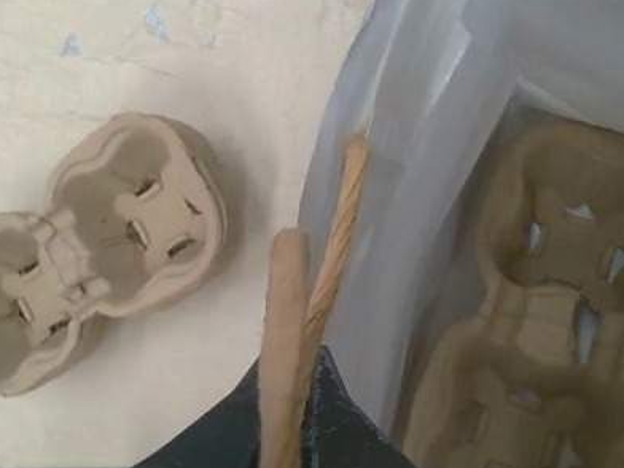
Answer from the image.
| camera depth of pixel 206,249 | 13.8 in |
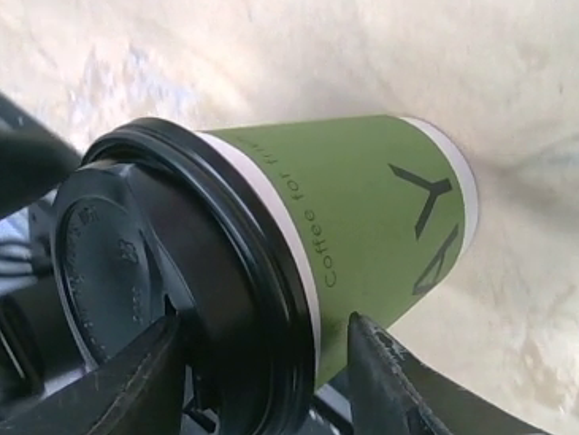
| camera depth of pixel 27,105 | 16.8 in |
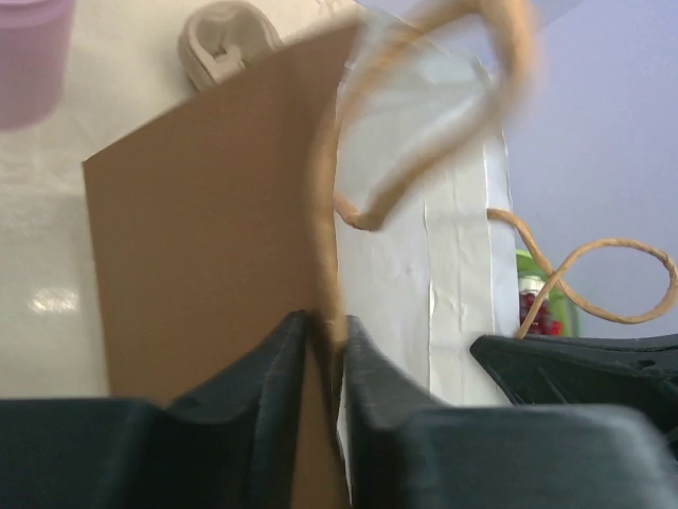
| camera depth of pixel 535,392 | 8.0 in |
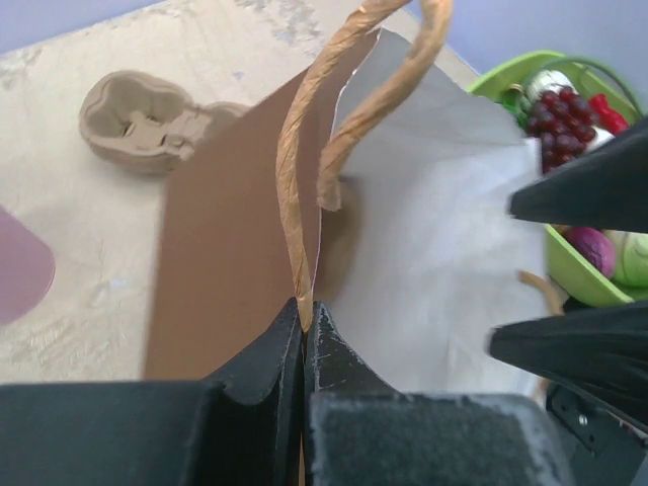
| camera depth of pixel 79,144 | 18.5 in |
